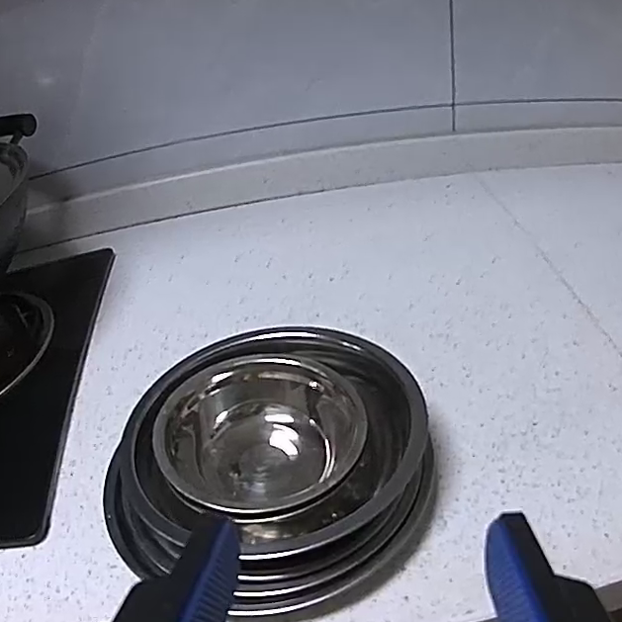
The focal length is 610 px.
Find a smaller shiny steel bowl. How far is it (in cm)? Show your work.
Pixel: (254, 438)
Opposite edges: (151, 438), (366, 438)
Apparent span = 366 - 151 = 215 px
Actual span ≈ 13.4 cm
Distance = focal length · actual span / apparent span = 610 · 13.4 / 215 = 38.0 cm
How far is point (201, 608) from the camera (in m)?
0.09
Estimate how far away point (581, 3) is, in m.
0.65
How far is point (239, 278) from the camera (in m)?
0.60
